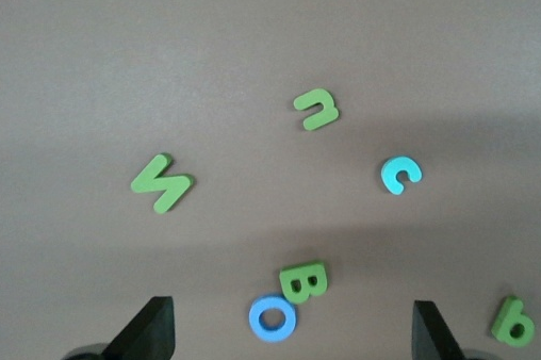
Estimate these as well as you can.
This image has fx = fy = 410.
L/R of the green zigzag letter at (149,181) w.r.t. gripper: left
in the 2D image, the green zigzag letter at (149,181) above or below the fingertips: above
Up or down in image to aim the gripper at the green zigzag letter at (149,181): up
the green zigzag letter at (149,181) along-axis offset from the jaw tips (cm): 11.1
